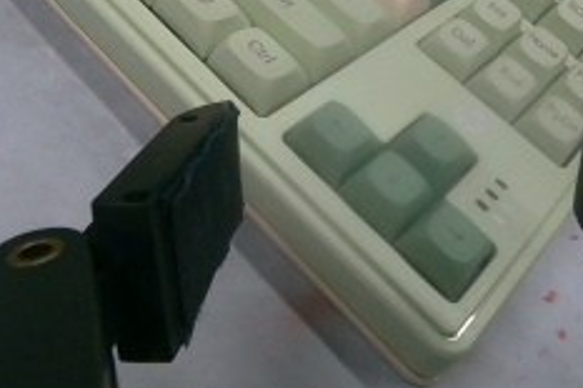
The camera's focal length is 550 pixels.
Query: width of the Ctrl key at column 258, row 68?
Result: 2 centimetres
Query: How far back from the lens is the Ctrl key at column 258, row 68?
(A) 3 centimetres
(B) 7 centimetres
(C) 14 centimetres
Result: (C)
